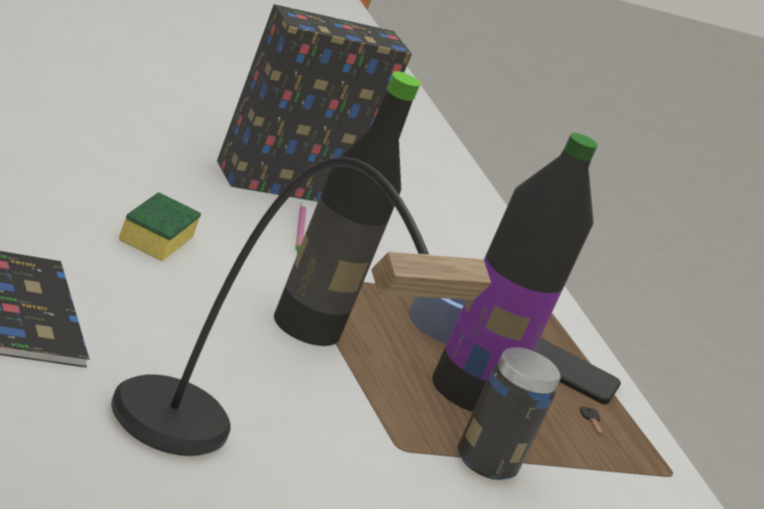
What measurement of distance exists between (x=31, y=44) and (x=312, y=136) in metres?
0.420

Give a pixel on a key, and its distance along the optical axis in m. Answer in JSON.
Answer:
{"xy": [591, 417], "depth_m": 2.049}

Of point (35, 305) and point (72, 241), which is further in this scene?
point (72, 241)

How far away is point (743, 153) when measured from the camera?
20.180 ft

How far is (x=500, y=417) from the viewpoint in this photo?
182.6cm

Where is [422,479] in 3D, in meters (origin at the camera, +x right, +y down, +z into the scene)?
(0.039, 0.219, 1.815)

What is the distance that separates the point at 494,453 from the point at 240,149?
1.896 feet

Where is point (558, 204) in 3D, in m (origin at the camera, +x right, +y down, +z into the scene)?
(0.177, -0.050, 1.873)

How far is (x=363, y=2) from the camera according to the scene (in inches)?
139.06

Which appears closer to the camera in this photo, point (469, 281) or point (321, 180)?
point (469, 281)

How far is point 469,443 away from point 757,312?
10.676 feet

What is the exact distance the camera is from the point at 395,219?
233.6 centimetres

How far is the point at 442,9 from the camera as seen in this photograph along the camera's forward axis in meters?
6.327

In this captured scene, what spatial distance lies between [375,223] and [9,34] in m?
0.727

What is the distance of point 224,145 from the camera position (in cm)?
227.8

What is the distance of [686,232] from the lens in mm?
5312

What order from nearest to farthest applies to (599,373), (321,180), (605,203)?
1. (599,373)
2. (321,180)
3. (605,203)

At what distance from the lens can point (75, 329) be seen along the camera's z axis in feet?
5.918

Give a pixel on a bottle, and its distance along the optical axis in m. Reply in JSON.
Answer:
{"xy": [521, 272], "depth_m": 1.898}
